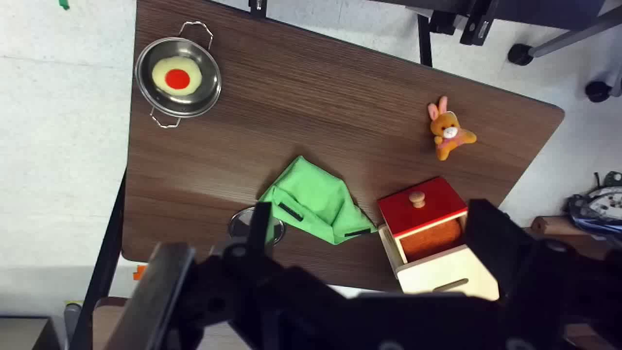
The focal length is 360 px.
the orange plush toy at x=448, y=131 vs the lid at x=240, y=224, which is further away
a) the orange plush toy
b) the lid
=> b
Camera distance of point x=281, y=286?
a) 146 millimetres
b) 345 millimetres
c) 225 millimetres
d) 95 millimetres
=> d
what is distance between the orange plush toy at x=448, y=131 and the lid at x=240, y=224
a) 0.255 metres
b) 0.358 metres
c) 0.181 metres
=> b
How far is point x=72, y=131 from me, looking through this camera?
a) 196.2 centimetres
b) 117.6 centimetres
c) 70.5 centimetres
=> b
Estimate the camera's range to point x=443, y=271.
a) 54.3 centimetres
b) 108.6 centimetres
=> a
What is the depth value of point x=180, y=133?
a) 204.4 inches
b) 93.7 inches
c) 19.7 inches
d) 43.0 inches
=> c
